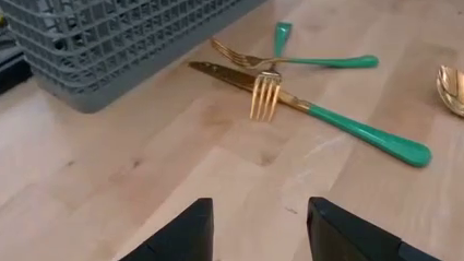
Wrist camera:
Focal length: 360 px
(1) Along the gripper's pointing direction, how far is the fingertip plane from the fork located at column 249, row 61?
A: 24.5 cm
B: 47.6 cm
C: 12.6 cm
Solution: A
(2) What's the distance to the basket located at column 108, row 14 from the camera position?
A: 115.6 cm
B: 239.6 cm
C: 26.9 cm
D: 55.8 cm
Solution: C
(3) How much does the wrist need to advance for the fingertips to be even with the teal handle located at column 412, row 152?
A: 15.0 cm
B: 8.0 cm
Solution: A
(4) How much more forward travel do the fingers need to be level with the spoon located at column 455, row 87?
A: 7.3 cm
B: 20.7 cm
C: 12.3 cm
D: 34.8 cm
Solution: B
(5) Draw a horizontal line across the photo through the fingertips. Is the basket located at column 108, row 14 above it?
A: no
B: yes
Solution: B
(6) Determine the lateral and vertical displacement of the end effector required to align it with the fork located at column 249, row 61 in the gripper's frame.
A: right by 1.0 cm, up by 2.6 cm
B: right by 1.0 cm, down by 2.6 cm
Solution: A
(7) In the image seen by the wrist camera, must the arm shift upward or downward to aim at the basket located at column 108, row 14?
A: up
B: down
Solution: A
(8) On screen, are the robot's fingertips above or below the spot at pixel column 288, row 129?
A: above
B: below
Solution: B
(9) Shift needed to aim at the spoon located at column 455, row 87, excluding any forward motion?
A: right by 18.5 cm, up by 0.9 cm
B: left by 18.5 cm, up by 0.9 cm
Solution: A
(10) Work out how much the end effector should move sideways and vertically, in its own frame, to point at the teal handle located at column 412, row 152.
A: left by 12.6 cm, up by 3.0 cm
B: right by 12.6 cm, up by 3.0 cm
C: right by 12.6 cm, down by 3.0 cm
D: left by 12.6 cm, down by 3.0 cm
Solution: C
